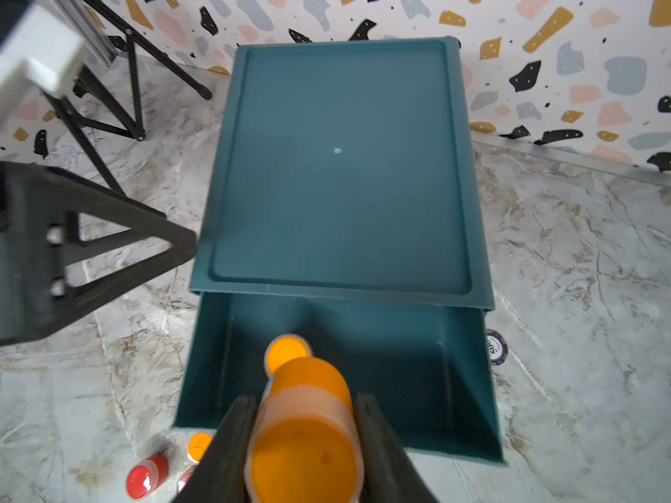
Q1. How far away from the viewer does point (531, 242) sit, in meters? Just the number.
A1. 0.427

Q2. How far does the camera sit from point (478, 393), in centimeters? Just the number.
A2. 18.5

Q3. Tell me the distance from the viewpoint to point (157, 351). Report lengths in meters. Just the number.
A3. 0.374

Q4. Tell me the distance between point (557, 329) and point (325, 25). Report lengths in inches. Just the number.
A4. 20.0

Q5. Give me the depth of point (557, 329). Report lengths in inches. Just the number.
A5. 15.4

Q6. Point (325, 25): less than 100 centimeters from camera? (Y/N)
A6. Y

